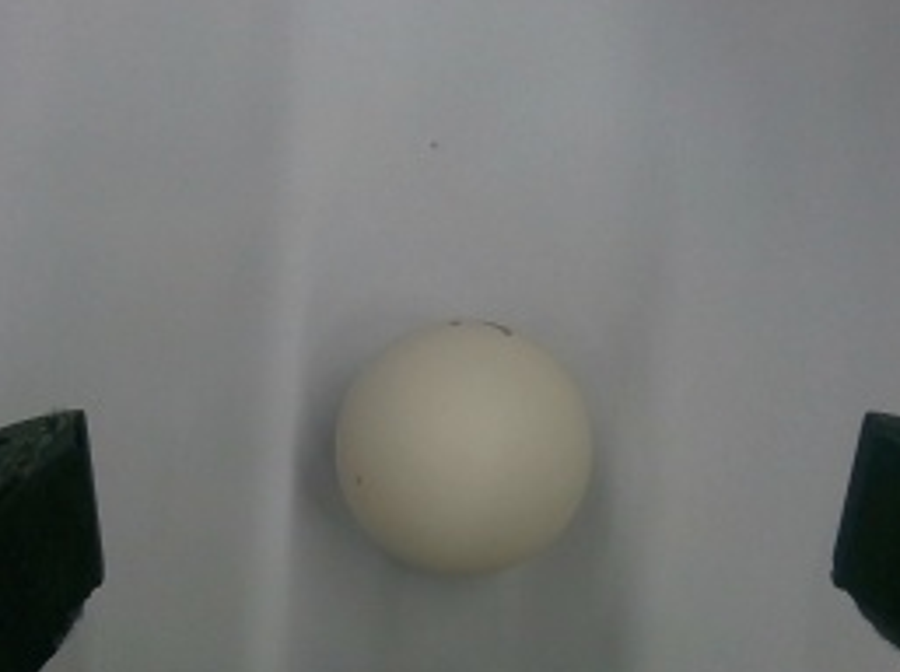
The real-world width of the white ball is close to 0.038 m.
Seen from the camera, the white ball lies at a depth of 0.106 m.
